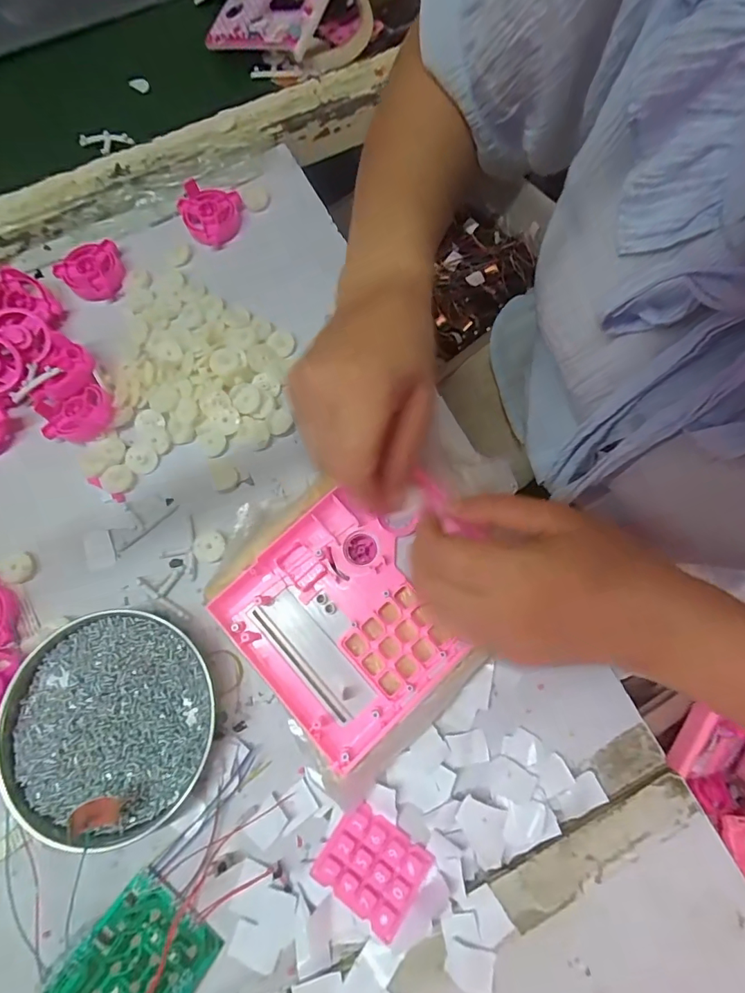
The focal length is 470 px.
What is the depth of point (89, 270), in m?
0.395
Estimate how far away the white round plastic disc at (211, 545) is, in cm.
34.6
